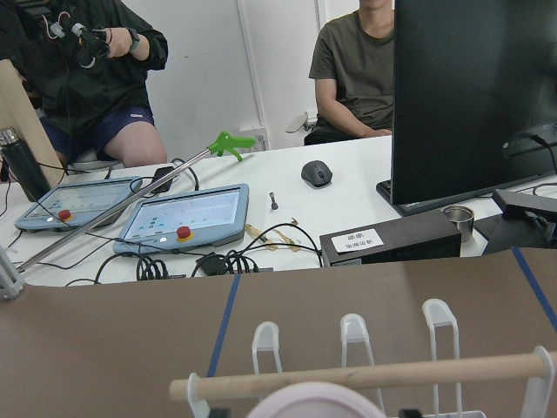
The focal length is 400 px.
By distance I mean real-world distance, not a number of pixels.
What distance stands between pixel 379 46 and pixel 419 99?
3.508ft

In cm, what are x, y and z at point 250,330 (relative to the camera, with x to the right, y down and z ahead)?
(-3.8, 16.0, 52.4)

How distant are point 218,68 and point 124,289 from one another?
1983mm

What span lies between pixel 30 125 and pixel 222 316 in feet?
3.457

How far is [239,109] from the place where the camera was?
2.501 m

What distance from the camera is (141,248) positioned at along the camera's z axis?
867 mm

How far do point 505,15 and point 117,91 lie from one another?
1376 mm

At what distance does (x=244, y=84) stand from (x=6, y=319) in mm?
2019

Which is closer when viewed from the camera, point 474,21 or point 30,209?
point 474,21

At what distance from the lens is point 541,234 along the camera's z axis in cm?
67.0

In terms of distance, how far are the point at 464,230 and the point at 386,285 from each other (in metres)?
0.269

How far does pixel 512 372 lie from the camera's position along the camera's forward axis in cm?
23.6

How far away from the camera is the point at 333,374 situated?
0.253 meters

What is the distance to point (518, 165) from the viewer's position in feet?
2.094

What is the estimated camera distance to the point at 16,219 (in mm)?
1159

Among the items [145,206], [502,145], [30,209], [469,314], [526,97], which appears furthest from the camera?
[30,209]

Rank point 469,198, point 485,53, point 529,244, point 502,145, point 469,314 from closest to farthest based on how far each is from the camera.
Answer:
point 469,314 → point 485,53 → point 502,145 → point 529,244 → point 469,198

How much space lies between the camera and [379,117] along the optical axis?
1.584m

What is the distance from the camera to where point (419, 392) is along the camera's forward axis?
1.362 ft

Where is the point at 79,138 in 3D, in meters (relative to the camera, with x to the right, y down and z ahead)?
(-0.772, -0.266, 1.554)

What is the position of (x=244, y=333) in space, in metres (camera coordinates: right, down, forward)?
(-0.046, 0.163, 0.520)

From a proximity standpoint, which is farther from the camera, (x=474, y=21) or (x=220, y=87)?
(x=220, y=87)

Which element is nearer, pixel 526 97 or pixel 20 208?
pixel 526 97
